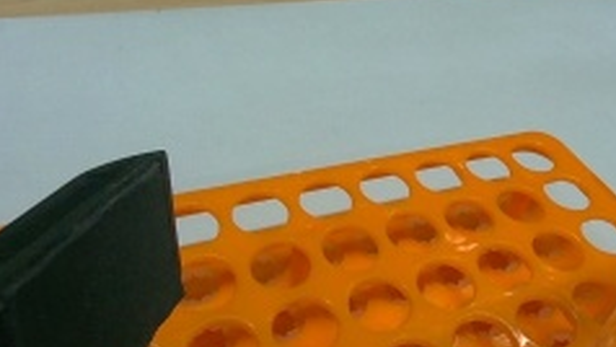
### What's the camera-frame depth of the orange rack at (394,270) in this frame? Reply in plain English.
The distance from the camera to the orange rack at (394,270) is 173 millimetres.

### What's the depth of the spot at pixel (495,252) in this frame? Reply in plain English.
The distance from the camera to the spot at pixel (495,252) is 183 millimetres.

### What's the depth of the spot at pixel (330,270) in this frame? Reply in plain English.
The distance from the camera to the spot at pixel (330,270) is 173 millimetres.

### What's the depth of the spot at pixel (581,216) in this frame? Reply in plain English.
The distance from the camera to the spot at pixel (581,216) is 195 millimetres.

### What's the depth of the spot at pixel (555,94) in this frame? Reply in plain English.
The distance from the camera to the spot at pixel (555,94) is 349 millimetres.

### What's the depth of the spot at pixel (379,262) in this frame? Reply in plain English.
The distance from the camera to the spot at pixel (379,262) is 175 millimetres.

